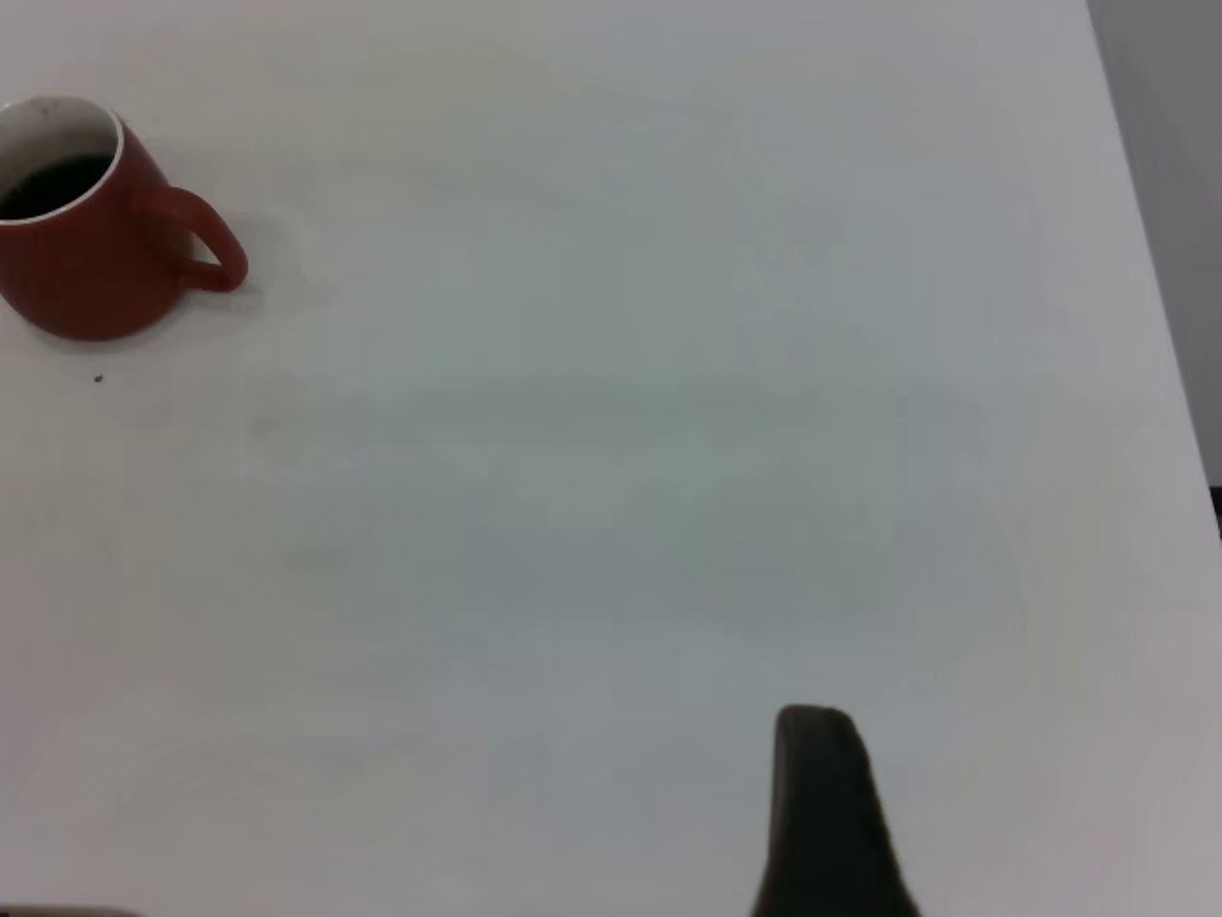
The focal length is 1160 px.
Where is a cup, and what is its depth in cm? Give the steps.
Position in the image: (77, 268)
Endpoints: (124, 121), (124, 337)
Size in pixels = 337 - 121 = 216 px
True size ≈ 10.6 cm
Depth = focal length * true size / size in pixels = 1160 * 10.6 / 216 = 56.9 cm
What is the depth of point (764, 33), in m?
0.692
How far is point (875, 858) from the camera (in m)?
0.096
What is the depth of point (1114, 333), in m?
0.582
